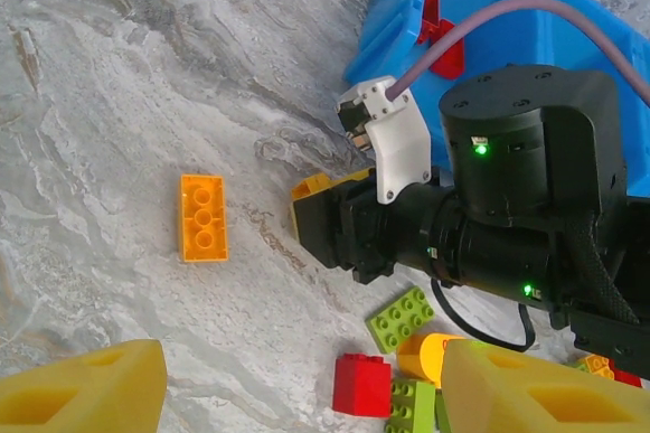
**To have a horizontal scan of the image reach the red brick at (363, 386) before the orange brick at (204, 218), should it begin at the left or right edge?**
right

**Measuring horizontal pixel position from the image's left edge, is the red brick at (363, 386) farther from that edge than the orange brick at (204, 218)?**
yes

